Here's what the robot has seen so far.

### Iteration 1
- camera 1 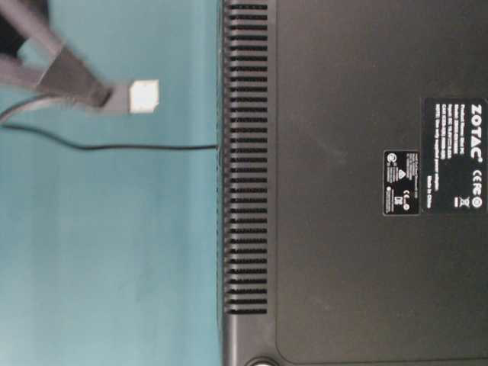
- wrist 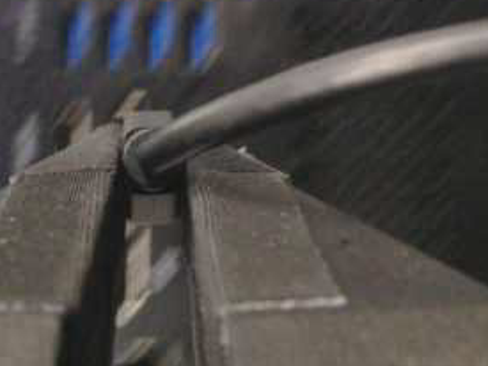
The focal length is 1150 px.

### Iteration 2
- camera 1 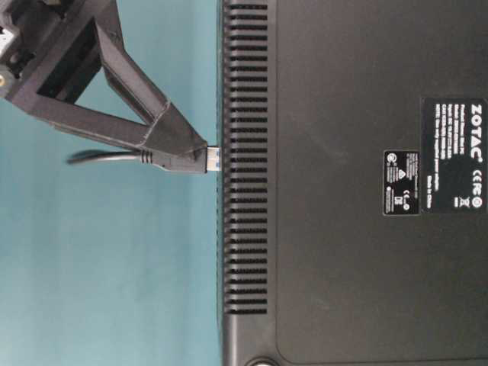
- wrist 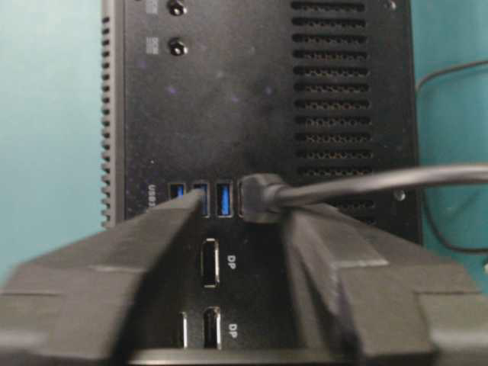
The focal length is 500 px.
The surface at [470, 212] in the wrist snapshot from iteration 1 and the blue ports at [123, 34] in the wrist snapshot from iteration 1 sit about 8 cm from each other.
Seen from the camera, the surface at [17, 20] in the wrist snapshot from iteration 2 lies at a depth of 34 cm.
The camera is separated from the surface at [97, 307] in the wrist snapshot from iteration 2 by 8 cm.
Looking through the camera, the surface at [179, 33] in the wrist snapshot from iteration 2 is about 18 cm away.
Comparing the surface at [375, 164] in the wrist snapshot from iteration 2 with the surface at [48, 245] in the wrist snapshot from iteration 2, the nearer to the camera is the surface at [375, 164] in the wrist snapshot from iteration 2.
